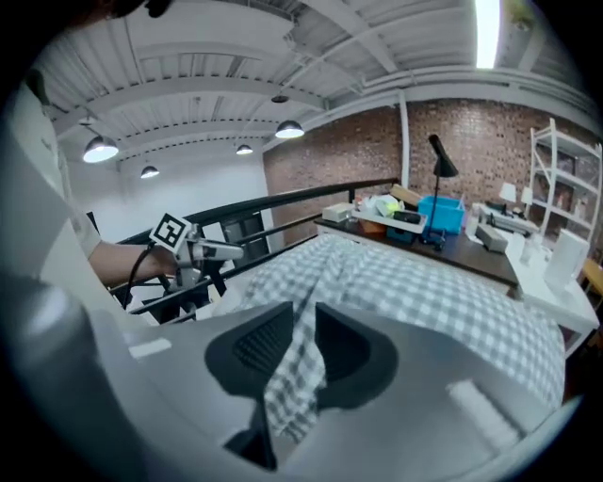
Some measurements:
Give me the range from the camera to the point at column 232, row 147. Report lengths in feet.
16.2 feet
how far is it the point at column 299, row 136 to the point at column 232, row 147
Report lengths in feet.
9.9 feet
What's the camera's distance to the point at column 362, row 128 (feet)?
8.0 feet
The point at column 301, row 182 or the point at column 342, row 176: which one is farther away from the camera?
The point at column 301, row 182
